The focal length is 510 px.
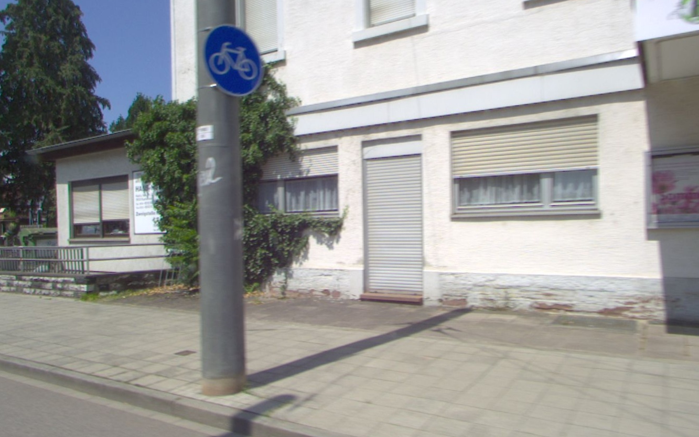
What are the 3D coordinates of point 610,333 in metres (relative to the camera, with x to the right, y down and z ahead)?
(3.18, 1.35, 6.23)

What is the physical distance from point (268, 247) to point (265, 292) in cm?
90

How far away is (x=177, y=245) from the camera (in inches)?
427

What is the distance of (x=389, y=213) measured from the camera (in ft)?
29.5

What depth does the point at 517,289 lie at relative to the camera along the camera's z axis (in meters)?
7.73

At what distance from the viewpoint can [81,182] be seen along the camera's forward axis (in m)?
14.0

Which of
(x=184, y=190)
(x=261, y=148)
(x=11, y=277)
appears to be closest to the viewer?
(x=261, y=148)

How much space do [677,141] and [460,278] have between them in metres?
3.46

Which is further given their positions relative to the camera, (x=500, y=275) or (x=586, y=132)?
(x=500, y=275)

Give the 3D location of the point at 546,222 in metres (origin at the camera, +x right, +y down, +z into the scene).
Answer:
(2.89, 0.06, 7.56)

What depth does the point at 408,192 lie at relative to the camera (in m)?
8.81

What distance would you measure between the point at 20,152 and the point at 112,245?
18.6 m

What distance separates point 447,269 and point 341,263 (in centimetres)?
205

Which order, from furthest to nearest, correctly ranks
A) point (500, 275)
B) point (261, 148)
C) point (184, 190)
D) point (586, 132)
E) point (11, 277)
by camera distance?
point (11, 277) > point (184, 190) > point (261, 148) > point (500, 275) > point (586, 132)

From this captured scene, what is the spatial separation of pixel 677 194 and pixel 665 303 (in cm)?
137

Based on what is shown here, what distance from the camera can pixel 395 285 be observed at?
351 inches

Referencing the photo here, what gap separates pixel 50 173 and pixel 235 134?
27.2 m

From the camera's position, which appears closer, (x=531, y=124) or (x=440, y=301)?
(x=531, y=124)

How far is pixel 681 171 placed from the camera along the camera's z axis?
6.68m

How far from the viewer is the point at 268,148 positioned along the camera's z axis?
33.5 feet

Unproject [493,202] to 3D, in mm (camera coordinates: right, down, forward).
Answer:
(2277, -235, 8142)

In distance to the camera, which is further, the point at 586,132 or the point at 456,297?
the point at 456,297

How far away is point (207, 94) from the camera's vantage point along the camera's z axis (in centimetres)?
452
